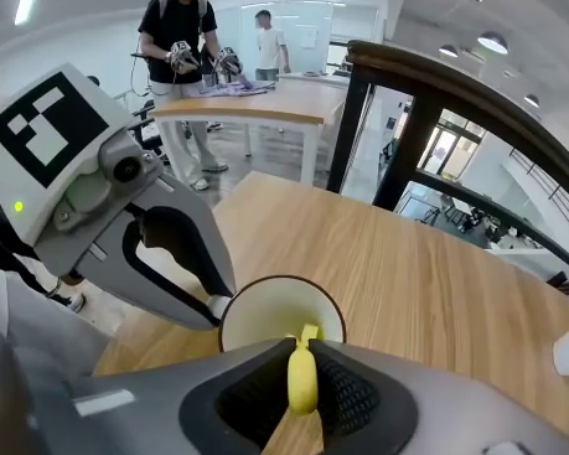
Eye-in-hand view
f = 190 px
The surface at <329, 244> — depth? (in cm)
Approximately 25.9cm.

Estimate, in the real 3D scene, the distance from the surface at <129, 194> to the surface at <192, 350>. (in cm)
Approximately 15.9cm.

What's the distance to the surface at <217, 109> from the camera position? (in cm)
Approximately 75.1cm.

